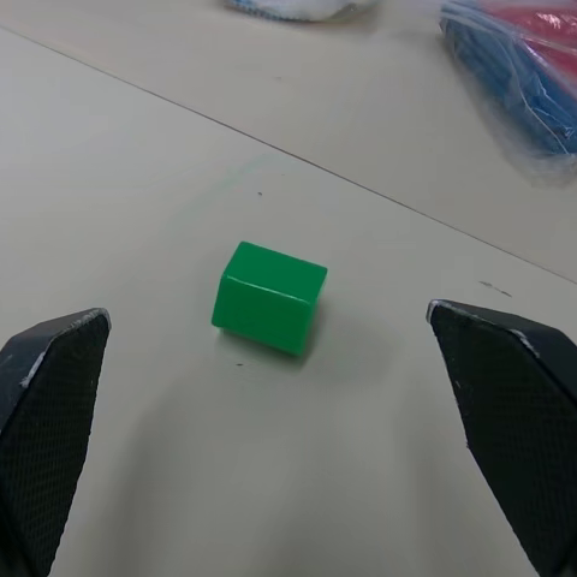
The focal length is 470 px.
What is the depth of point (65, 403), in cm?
7.6
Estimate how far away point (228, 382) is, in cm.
14.3
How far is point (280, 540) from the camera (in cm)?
10.6
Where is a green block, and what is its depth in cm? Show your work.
Position in the image: (267, 297)
Edge pixels: (220, 282), (312, 311)
Span in the image = sqrt((312 - 220)^2 + (311 - 282)^2) = 96 px
Actual span ≈ 2.8 cm
Depth = focal length * actual span / span in the image = 470 * 2.8 / 96 = 13.7 cm
